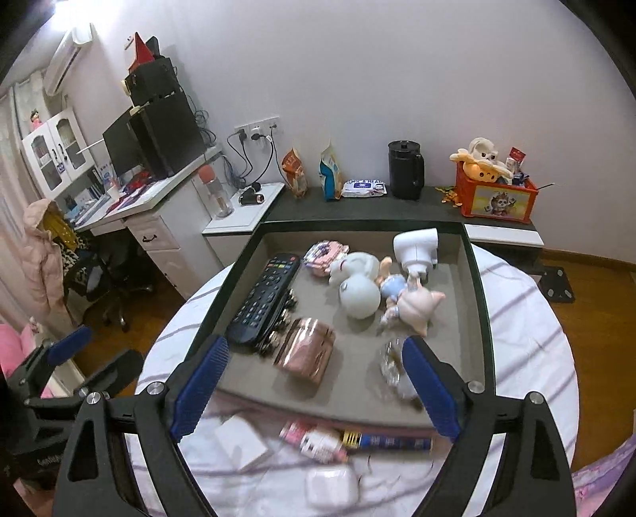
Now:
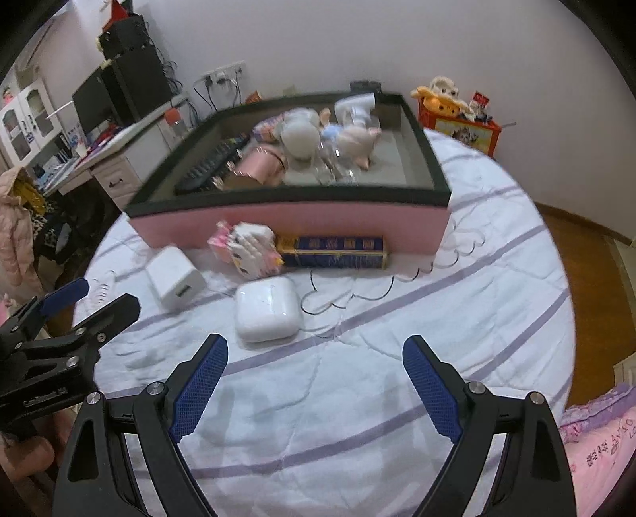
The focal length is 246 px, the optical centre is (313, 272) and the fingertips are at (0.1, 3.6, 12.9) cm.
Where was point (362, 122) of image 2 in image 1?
[423, 269]
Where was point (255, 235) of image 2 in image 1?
[327, 449]
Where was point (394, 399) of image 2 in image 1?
out of view
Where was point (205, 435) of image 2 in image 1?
out of view
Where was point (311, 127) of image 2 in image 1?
[371, 287]
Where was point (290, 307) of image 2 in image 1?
[350, 493]
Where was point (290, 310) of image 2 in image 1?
[350, 495]
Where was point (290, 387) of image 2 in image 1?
out of view
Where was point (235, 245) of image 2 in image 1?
[309, 452]
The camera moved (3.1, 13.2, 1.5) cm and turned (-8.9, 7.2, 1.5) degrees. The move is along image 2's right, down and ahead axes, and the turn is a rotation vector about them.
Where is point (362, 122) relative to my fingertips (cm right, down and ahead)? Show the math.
Same point in image 1: (423, 269)
Lens distortion: too large to triangulate
Depth ≈ 25.2 cm
Right of the camera ≈ 6.0 cm
Down from the camera ≈ -18.1 cm
From the fingertips = (right, down, depth) − fingertips = (6.0, -18.1, 25.2) − (0.1, 3.6, 12.9) = (5.9, -21.7, 12.3) cm
Would closing now pinch that exact spot? no
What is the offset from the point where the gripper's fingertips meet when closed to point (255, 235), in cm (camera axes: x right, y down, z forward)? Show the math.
Same point in image 1: (327, 449)
Lens distortion: too large to triangulate
Depth ≈ 15.6 cm
Right of the camera = (x − centre x) × depth / focal length = (255 − 313) × 15.6 / 246 = -3.7 cm
Down from the camera = (y − centre y) × depth / focal length = (235 − 272) × 15.6 / 246 = -2.3 cm
From the fingertips = (right, down, depth) − fingertips = (-3.7, -2.3, 15.6) − (0.1, 3.6, 12.9) = (-3.8, -5.9, 2.7) cm
Would closing now pinch that exact spot? no
